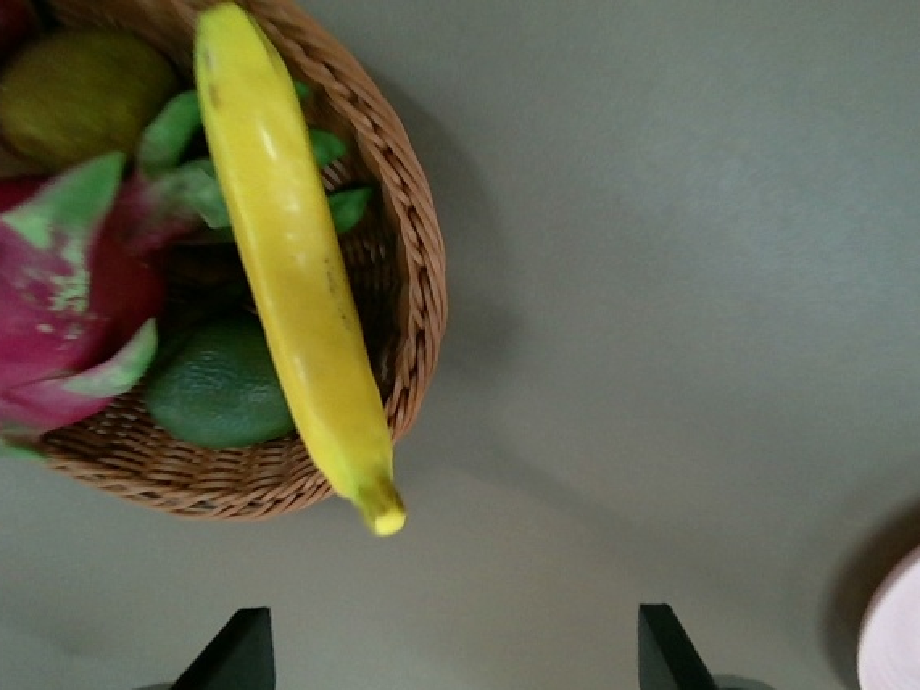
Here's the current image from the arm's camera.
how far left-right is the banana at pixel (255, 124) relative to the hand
7.3 cm left.
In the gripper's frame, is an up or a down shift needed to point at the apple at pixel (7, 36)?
Up.
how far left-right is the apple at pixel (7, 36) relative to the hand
19.4 cm left.
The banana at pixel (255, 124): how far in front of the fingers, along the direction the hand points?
About 7.0 cm.
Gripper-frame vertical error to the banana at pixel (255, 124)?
14.5 cm up.
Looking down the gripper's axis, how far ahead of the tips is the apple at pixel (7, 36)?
About 12.2 cm.
